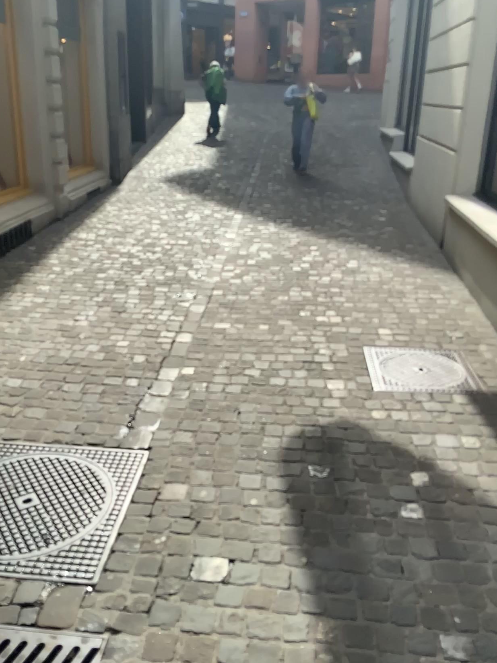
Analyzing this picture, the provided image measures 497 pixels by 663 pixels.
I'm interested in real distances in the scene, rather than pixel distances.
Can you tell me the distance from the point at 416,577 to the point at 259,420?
118 centimetres

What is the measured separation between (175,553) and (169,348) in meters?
1.85

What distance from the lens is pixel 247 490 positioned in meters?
2.63

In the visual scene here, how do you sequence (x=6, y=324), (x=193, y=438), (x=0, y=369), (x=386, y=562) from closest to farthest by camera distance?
(x=386, y=562) → (x=193, y=438) → (x=0, y=369) → (x=6, y=324)

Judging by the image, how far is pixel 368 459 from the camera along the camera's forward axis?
9.32 feet

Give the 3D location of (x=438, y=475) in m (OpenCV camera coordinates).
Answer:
(0.81, 0.61, 2.73)

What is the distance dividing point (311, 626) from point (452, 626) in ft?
1.43

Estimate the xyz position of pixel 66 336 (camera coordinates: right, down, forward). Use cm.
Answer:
(-118, 3, 408)

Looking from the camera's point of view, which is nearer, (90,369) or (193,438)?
(193,438)

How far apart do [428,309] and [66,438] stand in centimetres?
280

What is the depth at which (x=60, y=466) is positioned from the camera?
109 inches

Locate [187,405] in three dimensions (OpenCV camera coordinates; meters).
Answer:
(-0.32, 0.39, 3.30)

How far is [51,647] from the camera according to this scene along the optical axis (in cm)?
191

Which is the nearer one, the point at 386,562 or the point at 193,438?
the point at 386,562

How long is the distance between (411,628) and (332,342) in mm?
2265

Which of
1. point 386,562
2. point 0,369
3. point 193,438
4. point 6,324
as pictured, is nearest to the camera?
point 386,562

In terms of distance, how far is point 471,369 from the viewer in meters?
3.69

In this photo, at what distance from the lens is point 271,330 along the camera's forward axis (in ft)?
14.0

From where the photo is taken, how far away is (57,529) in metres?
2.41

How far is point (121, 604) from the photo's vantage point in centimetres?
205

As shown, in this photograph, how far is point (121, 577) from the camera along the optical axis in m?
2.16

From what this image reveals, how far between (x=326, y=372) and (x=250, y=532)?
1459 millimetres
